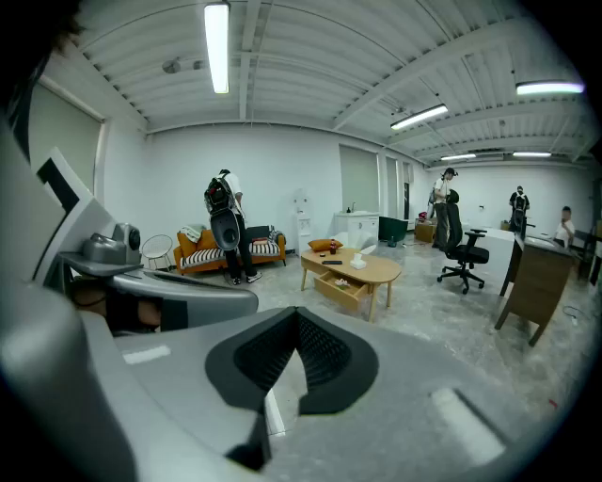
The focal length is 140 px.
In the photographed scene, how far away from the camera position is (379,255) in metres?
2.48

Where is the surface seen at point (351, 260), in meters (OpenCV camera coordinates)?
(0.482, 0.200, 1.242)

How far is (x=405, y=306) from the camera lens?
1.11 meters

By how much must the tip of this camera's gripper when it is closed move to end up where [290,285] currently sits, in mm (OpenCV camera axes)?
(-94, 534, 1602)

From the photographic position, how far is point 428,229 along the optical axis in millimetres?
2934

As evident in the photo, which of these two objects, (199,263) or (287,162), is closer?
(199,263)

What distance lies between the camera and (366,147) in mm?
3201

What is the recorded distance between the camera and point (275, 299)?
1.43 metres

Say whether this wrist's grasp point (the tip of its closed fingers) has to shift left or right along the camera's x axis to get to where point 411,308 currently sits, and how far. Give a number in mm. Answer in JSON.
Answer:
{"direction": "right", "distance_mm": 1092}

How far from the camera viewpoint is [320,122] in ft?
8.11

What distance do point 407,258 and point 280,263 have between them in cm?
230.0

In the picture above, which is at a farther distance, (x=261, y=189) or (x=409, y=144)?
(x=409, y=144)

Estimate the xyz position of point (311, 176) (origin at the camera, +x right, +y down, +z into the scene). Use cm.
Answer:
(27.9, -128.1, 280.3)

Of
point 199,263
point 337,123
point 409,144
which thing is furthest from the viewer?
point 409,144

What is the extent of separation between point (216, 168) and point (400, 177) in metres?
5.11

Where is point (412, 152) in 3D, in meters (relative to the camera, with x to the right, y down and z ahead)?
(3.838, -2.872, 3.594)

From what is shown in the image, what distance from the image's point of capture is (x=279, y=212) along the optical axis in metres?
2.71

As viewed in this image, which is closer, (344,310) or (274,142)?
(344,310)

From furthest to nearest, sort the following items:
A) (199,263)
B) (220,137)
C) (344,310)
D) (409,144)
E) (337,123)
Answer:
(409,144), (337,123), (220,137), (199,263), (344,310)

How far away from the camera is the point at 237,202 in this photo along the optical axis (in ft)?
5.30

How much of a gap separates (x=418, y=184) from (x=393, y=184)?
139.0cm

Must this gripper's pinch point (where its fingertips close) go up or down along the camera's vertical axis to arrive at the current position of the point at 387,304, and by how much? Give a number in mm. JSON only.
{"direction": "down", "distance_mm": 594}

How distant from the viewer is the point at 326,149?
2823mm

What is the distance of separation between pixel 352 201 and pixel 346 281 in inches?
110.66

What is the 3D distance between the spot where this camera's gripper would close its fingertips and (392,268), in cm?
117.5

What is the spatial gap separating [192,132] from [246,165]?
126.1cm

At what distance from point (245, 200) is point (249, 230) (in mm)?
539
